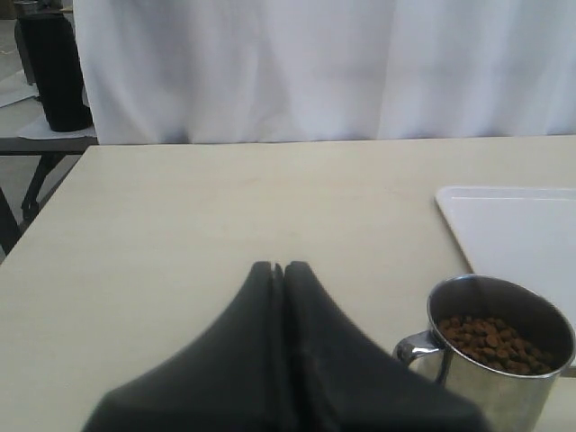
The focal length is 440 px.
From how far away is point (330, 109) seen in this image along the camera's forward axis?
0.643m

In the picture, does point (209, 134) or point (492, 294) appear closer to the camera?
point (492, 294)

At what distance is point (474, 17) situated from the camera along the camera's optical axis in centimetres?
58.4

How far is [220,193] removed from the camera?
53.5 centimetres

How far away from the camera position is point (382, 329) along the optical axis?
0.355 metres

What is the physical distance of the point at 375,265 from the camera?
422 mm

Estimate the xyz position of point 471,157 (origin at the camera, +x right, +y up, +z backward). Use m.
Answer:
(0.257, 0.053, -0.619)

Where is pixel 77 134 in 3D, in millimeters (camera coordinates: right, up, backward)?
(-332, 98, -712)

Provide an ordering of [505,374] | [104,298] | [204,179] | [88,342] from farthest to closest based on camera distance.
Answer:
1. [204,179]
2. [104,298]
3. [88,342]
4. [505,374]

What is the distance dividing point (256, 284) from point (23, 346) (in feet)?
1.065

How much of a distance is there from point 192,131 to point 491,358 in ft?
1.645

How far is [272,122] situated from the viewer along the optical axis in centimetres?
65.0

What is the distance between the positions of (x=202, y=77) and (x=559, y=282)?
479mm

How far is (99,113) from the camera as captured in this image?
0.630m

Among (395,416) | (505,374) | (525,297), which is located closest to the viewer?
(395,416)

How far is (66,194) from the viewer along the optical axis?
1.755 ft

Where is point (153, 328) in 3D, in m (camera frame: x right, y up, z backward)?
(-0.106, -0.106, -0.357)

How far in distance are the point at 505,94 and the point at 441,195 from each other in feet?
0.755

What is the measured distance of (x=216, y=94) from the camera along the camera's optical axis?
622 millimetres

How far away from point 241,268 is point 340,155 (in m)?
0.272

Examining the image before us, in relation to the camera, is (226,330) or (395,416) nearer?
(395,416)

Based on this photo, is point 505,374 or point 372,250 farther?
point 372,250

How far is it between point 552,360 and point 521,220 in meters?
0.252
